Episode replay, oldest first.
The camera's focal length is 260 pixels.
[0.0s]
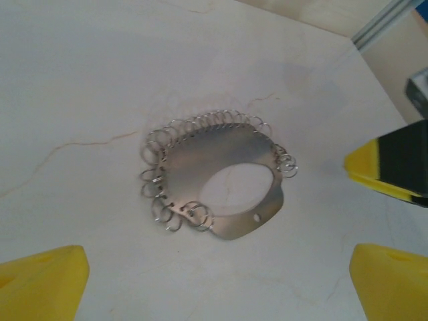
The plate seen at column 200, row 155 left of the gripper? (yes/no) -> Yes
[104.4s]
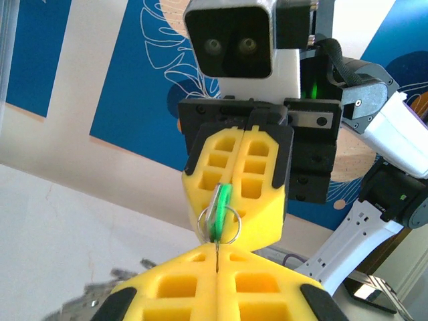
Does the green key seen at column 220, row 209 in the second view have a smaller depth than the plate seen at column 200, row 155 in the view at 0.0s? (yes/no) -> Yes
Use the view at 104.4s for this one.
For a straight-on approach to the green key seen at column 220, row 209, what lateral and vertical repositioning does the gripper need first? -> 0.1 cm right and 0.9 cm up
